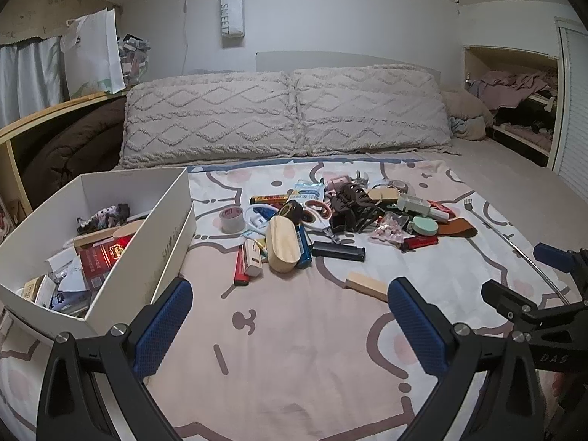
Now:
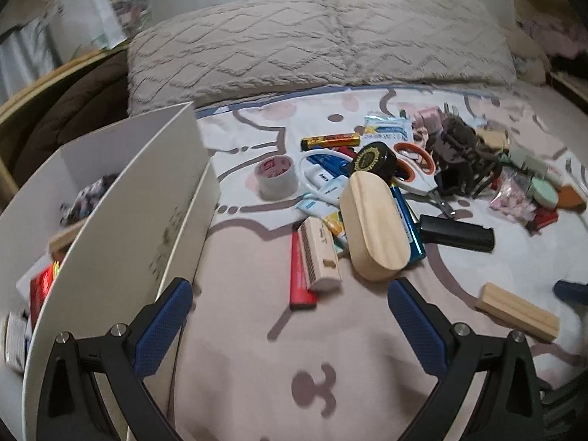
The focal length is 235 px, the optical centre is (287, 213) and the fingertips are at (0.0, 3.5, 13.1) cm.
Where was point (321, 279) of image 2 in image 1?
[250, 265]
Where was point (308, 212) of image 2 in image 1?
[247, 237]
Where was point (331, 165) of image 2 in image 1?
[267, 214]
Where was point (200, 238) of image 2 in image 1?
[183, 252]
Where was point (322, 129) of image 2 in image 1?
[266, 191]
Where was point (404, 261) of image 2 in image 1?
[295, 259]
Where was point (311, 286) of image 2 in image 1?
[245, 271]
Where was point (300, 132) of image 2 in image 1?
[251, 192]
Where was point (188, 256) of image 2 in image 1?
[176, 263]
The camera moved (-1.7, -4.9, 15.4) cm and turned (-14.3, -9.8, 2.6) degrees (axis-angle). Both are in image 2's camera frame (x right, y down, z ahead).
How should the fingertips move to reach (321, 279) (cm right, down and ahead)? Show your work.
Match in image 1: (250, 265)
Lens distortion: small
Without the rotation = (250, 265) rotated by (14.3, 9.8, -2.6) degrees = (292, 206)
Shift in y = 206 − 279 = -73 px
Pixels from centre = 206 − 213 = -7 px
Depth = (focal length × move down − pixels from centre × move ahead) ÷ shift = (235 × (-4.9) − (-7) × 15.4) ÷ (-73) = (-1151.5 − (-107.8)) ÷ (-73) = -1043.7 ÷ (-73) = 14.3 cm
Right of the camera = (x − centre x) × depth ÷ focal length = (321 − 287) × 14.3 ÷ 235 = 2.1 cm
Down from the camera = (y − centre y) × depth ÷ focal length = (279 − 213) × 14.3 ÷ 235 = 4.0 cm
Offset = (right, down, depth) − fingertips = (2.1, 4.0, 14.3) − (0.0, 3.5, 13.1) = (2.1, 0.5, 1.2) cm
Would the fingertips close on that exact spot? maybe
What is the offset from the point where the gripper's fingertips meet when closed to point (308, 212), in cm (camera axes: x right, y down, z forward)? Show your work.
Match in image 1: (247, 237)
Lens distortion: small
Without the rotation = (247, 237) rotated by (14.3, 9.8, -2.6) degrees = (287, 179)
Shift in y = 179 − 212 = -33 px
Pixels from centre = 179 − 213 = -34 px
Depth = (focal length × move down − pixels from centre × move ahead) ÷ shift = (235 × (-4.9) − (-34) × 15.4) ÷ (-33) = (-1151.5 − (-523.6)) ÷ (-33) = -627.9 ÷ (-33) = 19.0 cm
Right of the camera = (x − centre x) × depth ÷ focal length = (308 − 287) × 19.0 ÷ 235 = 1.7 cm
Down from the camera = (y − centre y) × depth ÷ focal length = (212 − 213) × 19.0 ÷ 235 = -0.1 cm
Offset = (right, down, depth) − fingertips = (1.7, -0.1, 19.0) − (0.0, 3.5, 13.1) = (1.7, -3.6, 5.9) cm
Would the fingertips close on that exact spot? no
